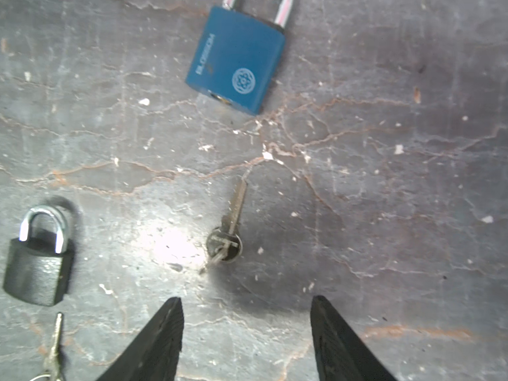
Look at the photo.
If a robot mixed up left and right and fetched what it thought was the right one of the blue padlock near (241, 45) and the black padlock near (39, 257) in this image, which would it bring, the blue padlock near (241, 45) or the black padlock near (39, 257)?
the black padlock
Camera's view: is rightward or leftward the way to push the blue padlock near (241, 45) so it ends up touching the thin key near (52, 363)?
leftward
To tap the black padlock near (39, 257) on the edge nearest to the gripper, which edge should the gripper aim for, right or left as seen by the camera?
right
